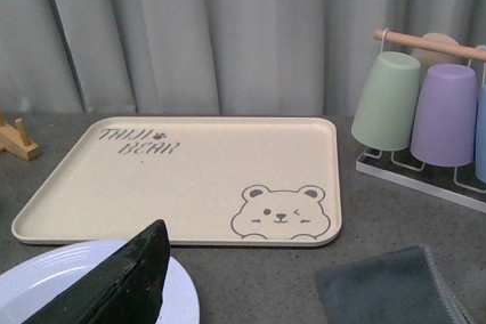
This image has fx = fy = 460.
Query: Does shifting the gripper rightward move it away from the plate at pixel (21,290)? Answer in JSON.
Result: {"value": true}
Query: i'm wondering: would 80 mm forward leave the fingertips short of the plate at pixel (21,290)? Answer in JSON.
Result: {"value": true}
